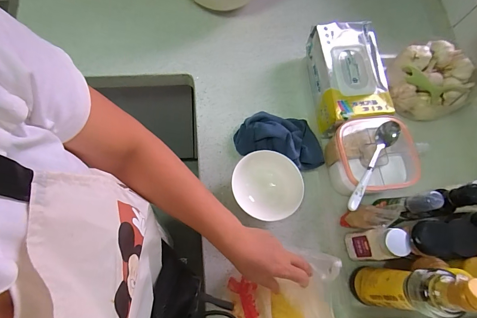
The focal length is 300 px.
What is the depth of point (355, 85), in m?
0.571
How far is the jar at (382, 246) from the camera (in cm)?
51.5
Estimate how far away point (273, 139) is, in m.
0.562
